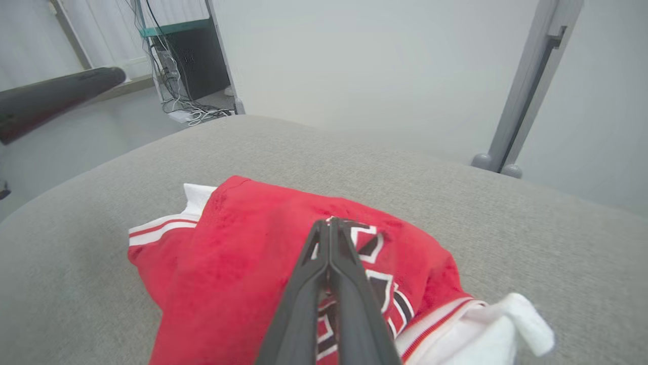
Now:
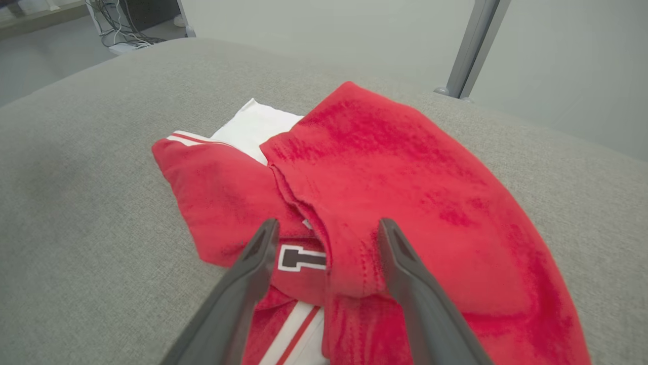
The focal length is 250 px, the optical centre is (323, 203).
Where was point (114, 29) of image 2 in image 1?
[174, 98]
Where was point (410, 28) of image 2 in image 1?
[447, 99]
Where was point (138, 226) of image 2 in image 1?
hidden
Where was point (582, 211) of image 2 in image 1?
out of view
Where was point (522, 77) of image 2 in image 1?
[575, 143]
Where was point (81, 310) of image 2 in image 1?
out of view
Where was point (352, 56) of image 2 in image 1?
[387, 124]
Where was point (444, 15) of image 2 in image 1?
[483, 86]
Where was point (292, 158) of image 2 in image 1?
hidden
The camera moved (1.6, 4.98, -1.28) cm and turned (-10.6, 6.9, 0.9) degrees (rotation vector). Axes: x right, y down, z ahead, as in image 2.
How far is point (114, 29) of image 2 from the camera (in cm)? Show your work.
In image 1: (174, 98)
Lens distortion: too large to triangulate
Depth ≈ 155.5 cm
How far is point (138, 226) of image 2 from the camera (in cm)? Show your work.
In image 1: hidden, so can't triangulate
Depth ≈ 18.9 cm
